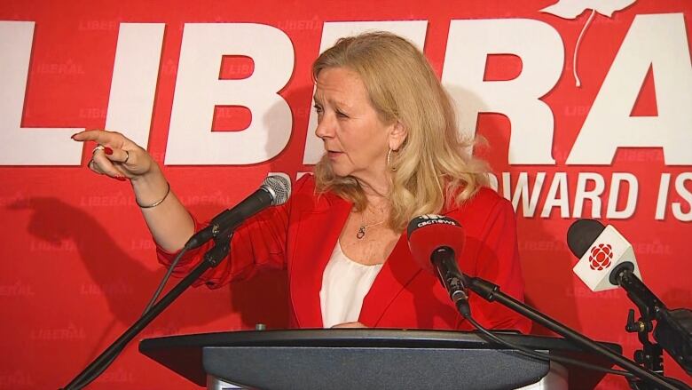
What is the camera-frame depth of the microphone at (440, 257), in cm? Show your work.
Edge pixels: (453, 219), (461, 314)
Real span across the line of sight ≈ 9.9 cm
Span in pixels = √((461 - 453)² + (314 - 219)²) = 95 px
Focal length ≈ 3260 px
Depth = focal length × real span / span in pixels = 3260 × 9.9 / 95 = 339.7 cm
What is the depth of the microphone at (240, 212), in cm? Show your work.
Edge pixels: (184, 246), (291, 188)
Real span across the line of sight ≈ 13.3 cm
Span in pixels = √((291 - 184)² + (246 - 188)²) = 122 px
Depth = focal length × real span / span in pixels = 3260 × 13.3 / 122 = 355.4 cm
